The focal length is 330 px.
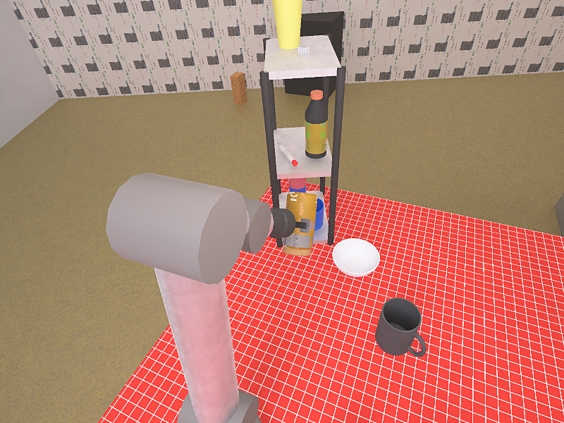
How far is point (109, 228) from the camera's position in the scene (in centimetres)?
30.8

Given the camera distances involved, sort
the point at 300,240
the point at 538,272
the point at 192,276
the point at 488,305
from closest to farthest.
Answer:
1. the point at 192,276
2. the point at 300,240
3. the point at 488,305
4. the point at 538,272

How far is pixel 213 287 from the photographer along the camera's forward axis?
1.165 feet

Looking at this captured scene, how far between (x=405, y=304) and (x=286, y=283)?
32.7cm

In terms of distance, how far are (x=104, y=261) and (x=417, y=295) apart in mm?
1715

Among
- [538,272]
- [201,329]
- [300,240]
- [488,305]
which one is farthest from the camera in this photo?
[538,272]

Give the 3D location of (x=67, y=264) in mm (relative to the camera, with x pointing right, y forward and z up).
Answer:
(-1240, 1895, -307)

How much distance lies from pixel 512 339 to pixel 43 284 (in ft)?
6.96

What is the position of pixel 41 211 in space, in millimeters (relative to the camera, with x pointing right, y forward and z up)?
(-1658, 2267, -2)

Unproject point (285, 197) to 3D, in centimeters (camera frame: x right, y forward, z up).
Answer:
(1.4, 121.0, 5.3)

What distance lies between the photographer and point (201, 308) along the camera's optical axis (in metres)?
0.36

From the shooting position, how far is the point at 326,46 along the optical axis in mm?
796

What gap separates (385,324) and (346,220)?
0.46 meters

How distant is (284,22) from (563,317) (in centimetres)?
99.4

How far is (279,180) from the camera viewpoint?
1.19 m

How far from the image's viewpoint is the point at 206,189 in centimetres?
30.9

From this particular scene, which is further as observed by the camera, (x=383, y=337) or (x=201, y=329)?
(x=383, y=337)

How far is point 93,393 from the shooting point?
136.3cm

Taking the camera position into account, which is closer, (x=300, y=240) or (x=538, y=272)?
(x=300, y=240)

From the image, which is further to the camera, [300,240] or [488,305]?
[488,305]

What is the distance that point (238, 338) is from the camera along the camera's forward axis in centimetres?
83.2

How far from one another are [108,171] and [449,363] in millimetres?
2628

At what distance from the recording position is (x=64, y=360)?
1.47 metres
